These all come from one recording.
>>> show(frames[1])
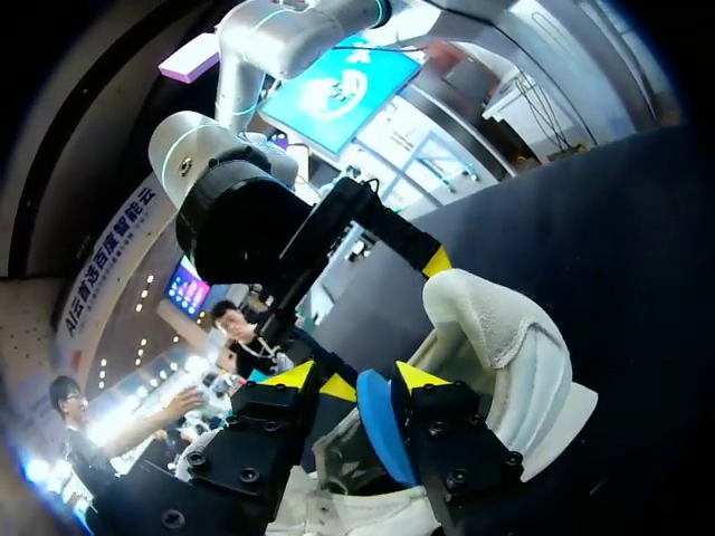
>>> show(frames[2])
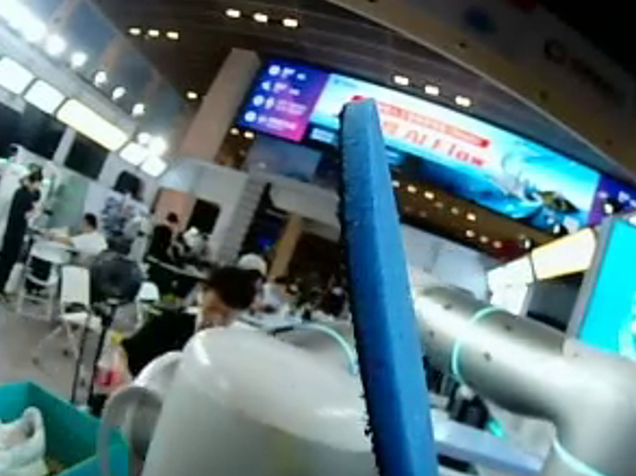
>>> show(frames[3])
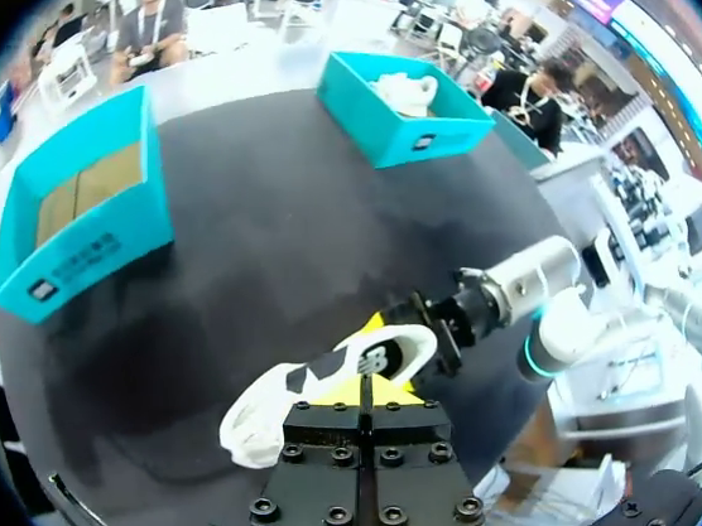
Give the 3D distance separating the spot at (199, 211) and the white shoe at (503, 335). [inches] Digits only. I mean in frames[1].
5.4
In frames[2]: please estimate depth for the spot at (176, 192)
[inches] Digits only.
305.7
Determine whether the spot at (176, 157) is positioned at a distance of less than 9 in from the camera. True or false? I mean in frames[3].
False
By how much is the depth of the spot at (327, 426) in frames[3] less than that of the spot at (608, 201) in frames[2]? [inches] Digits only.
233.2
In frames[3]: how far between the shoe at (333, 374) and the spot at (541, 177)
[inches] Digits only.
120.6
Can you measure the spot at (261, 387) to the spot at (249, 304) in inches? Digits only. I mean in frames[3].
4.9
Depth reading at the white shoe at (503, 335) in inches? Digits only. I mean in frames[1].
2.8
